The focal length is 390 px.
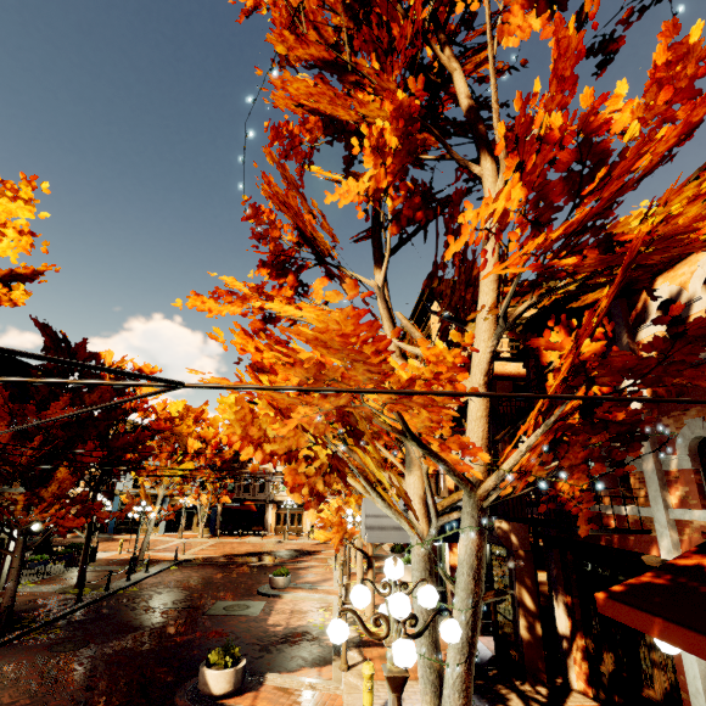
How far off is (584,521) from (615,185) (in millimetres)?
2964

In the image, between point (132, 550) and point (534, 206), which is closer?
point (534, 206)

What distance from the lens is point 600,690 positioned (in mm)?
8577

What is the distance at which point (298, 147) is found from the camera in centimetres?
853

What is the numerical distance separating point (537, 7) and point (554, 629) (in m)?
16.9

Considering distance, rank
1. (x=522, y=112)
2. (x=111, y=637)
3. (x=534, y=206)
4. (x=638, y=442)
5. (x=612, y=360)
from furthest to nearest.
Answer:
(x=111, y=637) > (x=638, y=442) > (x=534, y=206) > (x=612, y=360) > (x=522, y=112)

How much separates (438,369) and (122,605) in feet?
61.2

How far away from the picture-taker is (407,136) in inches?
203

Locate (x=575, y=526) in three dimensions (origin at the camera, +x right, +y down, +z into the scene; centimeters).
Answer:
(472, 369, 812)

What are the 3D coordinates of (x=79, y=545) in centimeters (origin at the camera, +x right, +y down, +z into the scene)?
(-1613, 1143, 2294)

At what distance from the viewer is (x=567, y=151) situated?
263 centimetres

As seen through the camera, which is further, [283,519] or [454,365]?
[283,519]

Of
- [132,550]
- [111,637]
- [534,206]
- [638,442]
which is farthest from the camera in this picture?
[132,550]

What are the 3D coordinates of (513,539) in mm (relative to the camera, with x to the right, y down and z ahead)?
(4367, 5102, 10421)

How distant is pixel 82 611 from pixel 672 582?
19.0 meters

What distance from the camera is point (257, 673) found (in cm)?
969

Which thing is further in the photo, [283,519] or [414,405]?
[283,519]

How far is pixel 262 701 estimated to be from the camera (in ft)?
27.8

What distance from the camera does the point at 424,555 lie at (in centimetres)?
556

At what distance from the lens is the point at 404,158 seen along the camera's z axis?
5.32 metres

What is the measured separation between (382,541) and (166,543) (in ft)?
98.3

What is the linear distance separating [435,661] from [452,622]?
0.97 meters

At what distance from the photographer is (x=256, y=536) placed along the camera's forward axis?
38.9m
